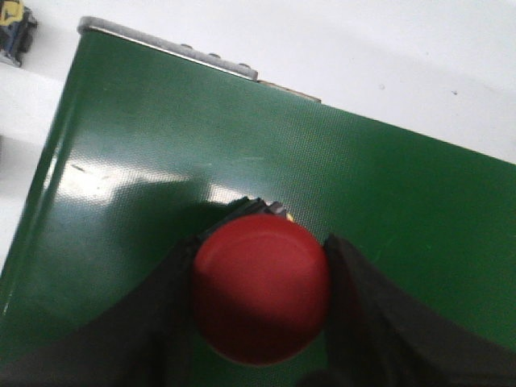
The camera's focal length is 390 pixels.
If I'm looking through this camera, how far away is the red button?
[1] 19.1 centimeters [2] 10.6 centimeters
[2] 10.6 centimeters

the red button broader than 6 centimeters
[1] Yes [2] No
[2] No

